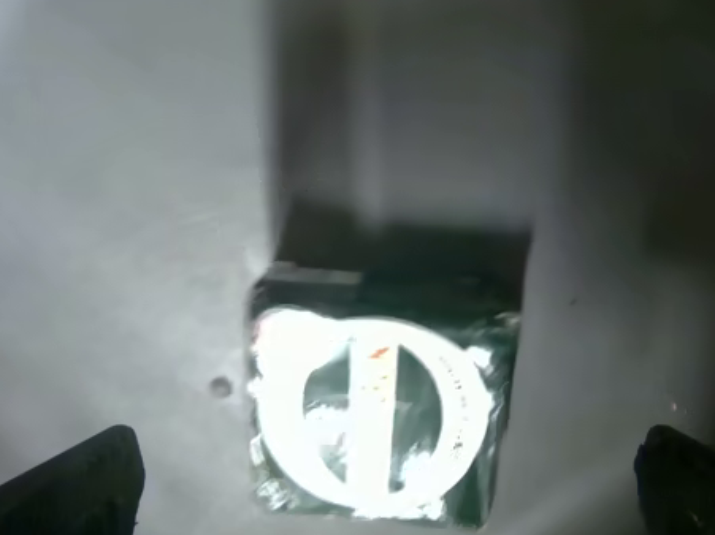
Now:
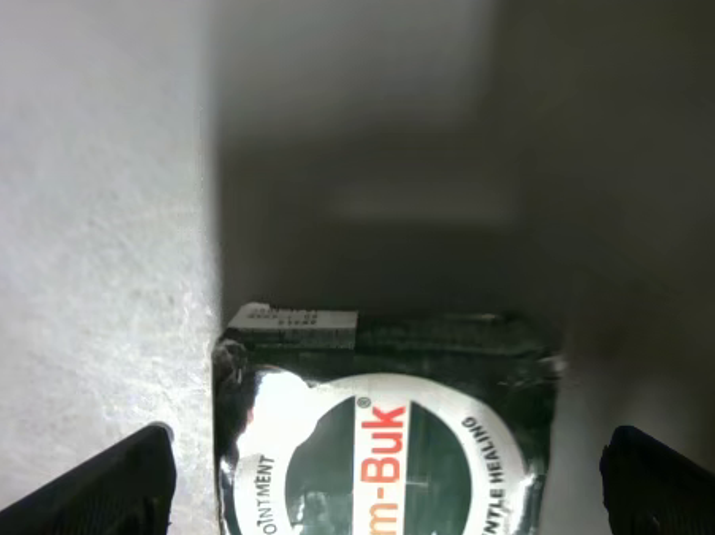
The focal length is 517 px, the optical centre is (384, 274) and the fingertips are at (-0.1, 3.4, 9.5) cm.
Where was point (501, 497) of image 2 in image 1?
[467, 420]
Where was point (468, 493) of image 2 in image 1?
[440, 415]
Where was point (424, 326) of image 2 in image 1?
[412, 284]
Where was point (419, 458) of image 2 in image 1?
[404, 386]
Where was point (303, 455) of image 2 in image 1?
[315, 378]
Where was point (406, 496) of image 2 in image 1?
[394, 415]
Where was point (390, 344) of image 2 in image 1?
[385, 295]
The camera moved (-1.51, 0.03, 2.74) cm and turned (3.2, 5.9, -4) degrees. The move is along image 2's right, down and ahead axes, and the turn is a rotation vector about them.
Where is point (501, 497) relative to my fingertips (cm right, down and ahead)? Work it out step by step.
In image 1: (467, 420)
Lens distortion: small
With the camera's turn undone = (467, 420) rotated by (-3.2, -5.9, 4) degrees = (403, 454)
Disparity in x = 403 - 501 = -98 px
Pixels from centre = 403 - 384 = 19 px
Depth = (focal length * move right - pixels from centre * move ahead) / disparity = (517 * (-1.51) - 19 * 2.74) / (-98) = (-780.67 - 52.06) / (-98) = -832.73 / (-98) = 8.5 cm
Right of the camera = (x - centre x) * depth / focal length = (501 - 384) * 8.5 / 517 = 1.9 cm
Down from the camera = (y - centre y) * depth / focal length = (497 - 274) * 8.5 / 517 = 3.7 cm
Offset = (right, down, depth) - fingertips = (1.9, 3.7, 8.5) - (-0.1, 3.4, 9.5) = (2.0, 0.3, -1.0) cm
Between the fingers? maybe
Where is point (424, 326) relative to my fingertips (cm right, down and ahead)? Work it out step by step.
In image 1: (412, 284)
Lens distortion: small
With the camera's turn undone = (412, 284) rotated by (-3.2, -5.9, 4) degrees = (357, 313)
Disparity in x = 357 - 424 = -67 px
Pixels from centre = 357 - 384 = -27 px
Depth = (focal length * move right - pixels from centre * move ahead) / disparity = (517 * (-1.51) - (-27) * 2.74) / (-67) = (-780.67 - (-73.98)) / (-67) = -706.69 / (-67) = 10.5 cm
Right of the camera = (x - centre x) * depth / focal length = (424 - 384) * 10.5 / 517 = 0.8 cm
Down from the camera = (y - centre y) * depth / focal length = (326 - 274) * 10.5 / 517 = 1.1 cm
Offset = (right, down, depth) - fingertips = (0.8, 1.1, 10.5) - (-0.1, 3.4, 9.5) = (0.9, -2.3, 1.0) cm
Between the fingers? no
